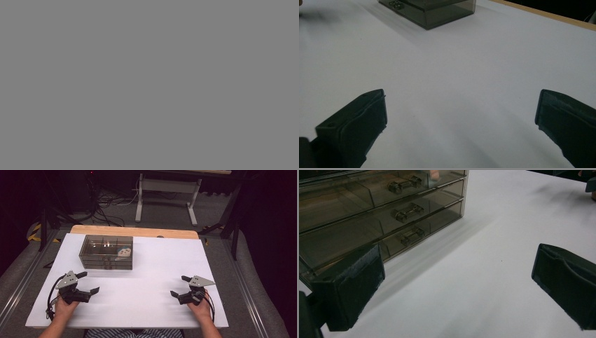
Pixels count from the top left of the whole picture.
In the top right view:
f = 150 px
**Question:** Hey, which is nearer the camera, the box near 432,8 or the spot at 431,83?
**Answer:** The spot at 431,83.

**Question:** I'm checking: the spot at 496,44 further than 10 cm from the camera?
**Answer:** Yes.

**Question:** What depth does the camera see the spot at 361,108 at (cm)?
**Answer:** 6.8 cm.

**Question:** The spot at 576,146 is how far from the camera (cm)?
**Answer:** 6.6 cm.

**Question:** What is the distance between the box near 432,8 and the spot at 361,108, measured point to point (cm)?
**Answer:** 24.8 cm.

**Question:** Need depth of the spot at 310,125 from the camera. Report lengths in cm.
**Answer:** 14.1 cm.

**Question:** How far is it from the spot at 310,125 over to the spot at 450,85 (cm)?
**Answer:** 14.3 cm.

